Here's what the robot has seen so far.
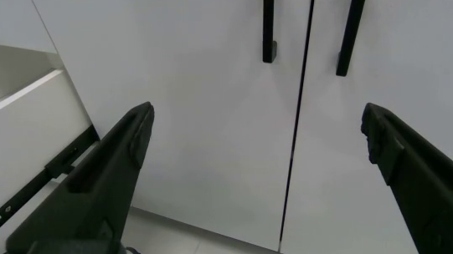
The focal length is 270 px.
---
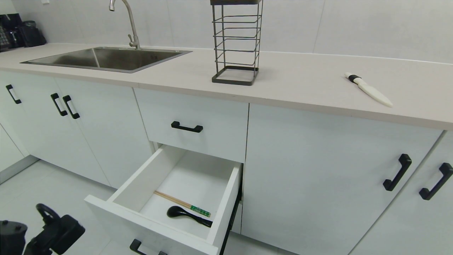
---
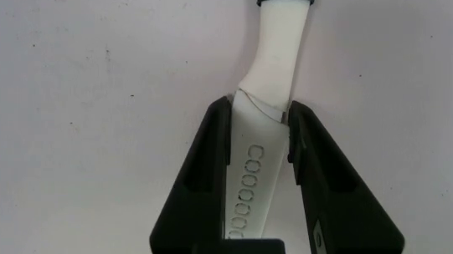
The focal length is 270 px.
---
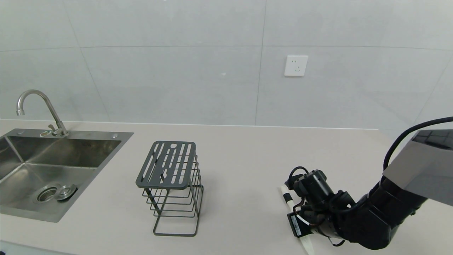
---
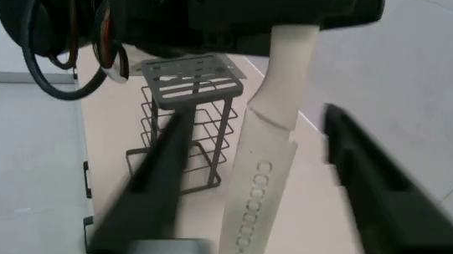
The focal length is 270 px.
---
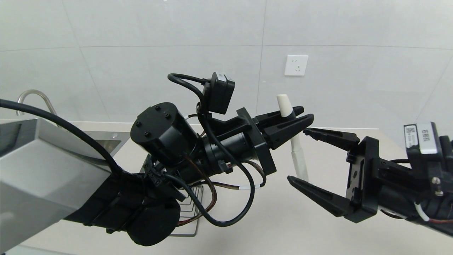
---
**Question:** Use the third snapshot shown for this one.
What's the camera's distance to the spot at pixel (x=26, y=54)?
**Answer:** 4.4 inches

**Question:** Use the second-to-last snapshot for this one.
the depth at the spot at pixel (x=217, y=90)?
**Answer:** 14.3 inches

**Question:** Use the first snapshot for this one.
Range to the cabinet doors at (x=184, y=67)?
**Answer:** 14.8 inches

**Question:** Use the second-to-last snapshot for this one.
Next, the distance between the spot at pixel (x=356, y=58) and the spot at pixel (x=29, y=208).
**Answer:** 51.8 inches

